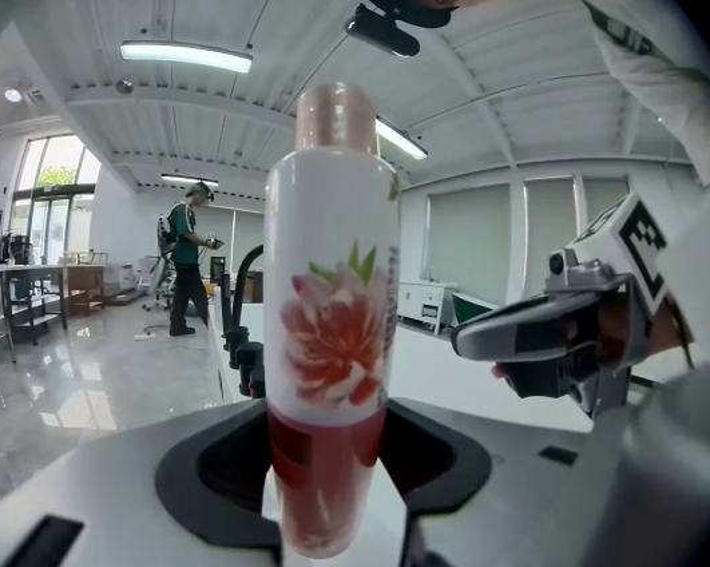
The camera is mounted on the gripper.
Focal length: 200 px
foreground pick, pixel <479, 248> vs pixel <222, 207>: pixel <479, 248>
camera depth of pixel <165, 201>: 3.68m
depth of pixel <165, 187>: 3.62m
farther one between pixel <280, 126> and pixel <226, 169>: pixel <226, 169>
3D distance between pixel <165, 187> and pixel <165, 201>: 0.37m
